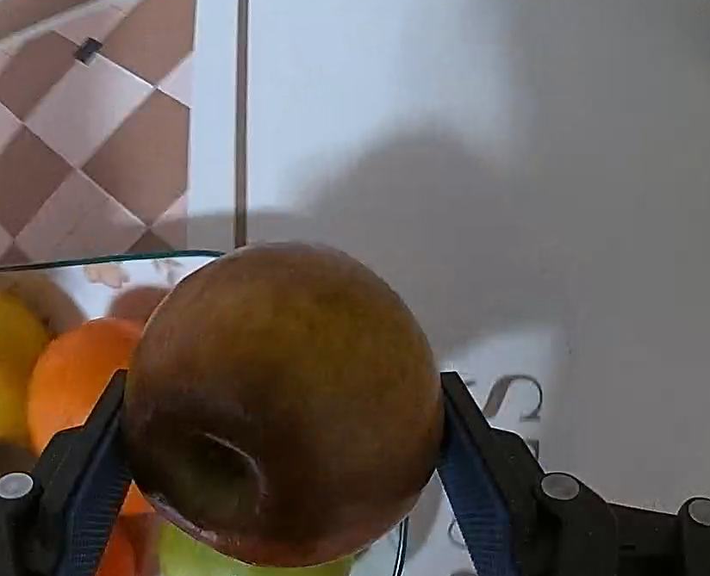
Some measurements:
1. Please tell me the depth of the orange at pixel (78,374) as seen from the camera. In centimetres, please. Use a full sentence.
Along the camera's viewing axis, the orange at pixel (78,374) is 14.0 centimetres out.
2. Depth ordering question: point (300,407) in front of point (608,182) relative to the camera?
Yep.
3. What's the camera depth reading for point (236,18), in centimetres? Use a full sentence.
Looking through the camera, point (236,18) is about 19.5 centimetres away.
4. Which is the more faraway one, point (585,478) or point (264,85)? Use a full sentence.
For point (585,478) versus point (264,85), the deeper object is point (264,85).
